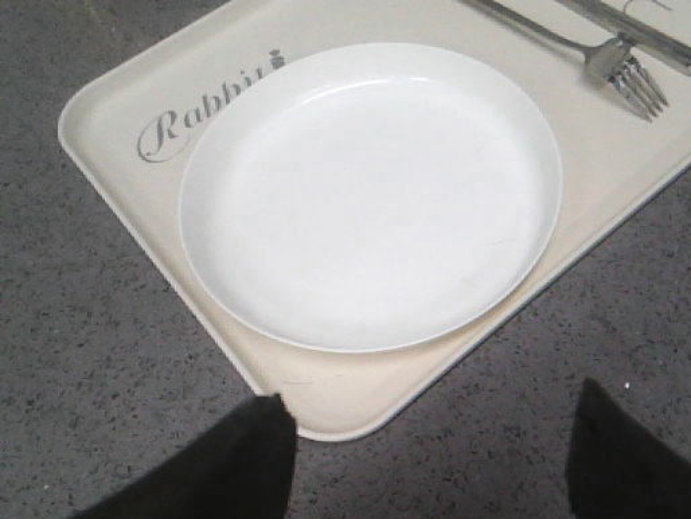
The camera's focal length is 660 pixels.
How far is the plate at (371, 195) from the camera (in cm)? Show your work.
Real size ~ 18.3 cm
Edges: (180, 197), (561, 197)
Size in the image = 561 - 180 = 381 px
Distance from the camera = focal length * real size / size in the image = 660 * 18.3 / 381 = 31.7 cm
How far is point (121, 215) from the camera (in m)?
0.329
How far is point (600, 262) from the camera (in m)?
0.310
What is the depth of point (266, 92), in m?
0.356
